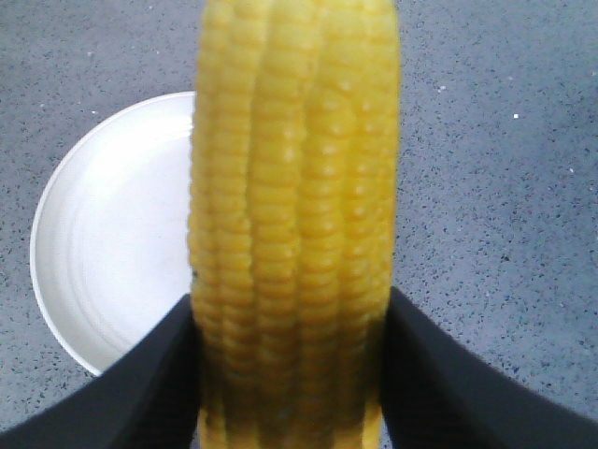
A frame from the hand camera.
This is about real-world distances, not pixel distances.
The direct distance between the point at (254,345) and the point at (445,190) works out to 26.7 cm.
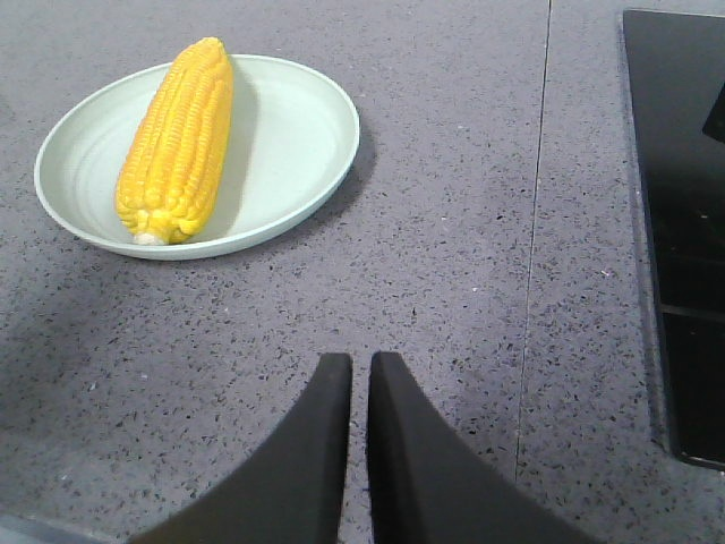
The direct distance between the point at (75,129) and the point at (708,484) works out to 38.8 cm.
